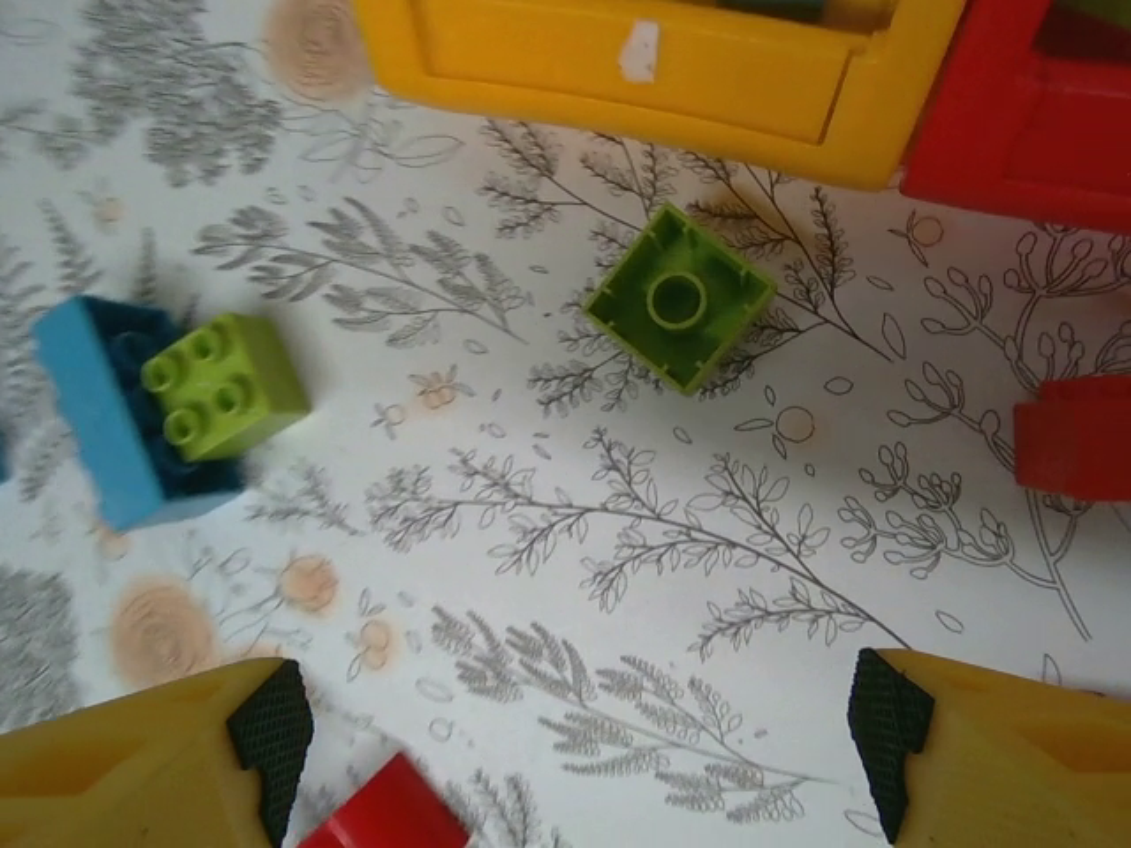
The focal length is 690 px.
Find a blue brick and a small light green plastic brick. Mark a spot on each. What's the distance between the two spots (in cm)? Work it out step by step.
Blue brick: pixel (96, 343), depth ~ 18.3 cm
Small light green plastic brick: pixel (225, 387), depth ~ 18.5 cm
Gap across the image ~ 3.6 cm
Depth gap = 18.5 - 18.3 = 0.2 cm
Total distance = sqrt(gap across the image**2 + depth gap**2) = sqrt(3.6**2 + 0.2**2) = 3.6 cm
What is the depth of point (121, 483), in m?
0.181
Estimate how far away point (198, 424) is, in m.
0.186
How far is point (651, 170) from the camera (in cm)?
17.8
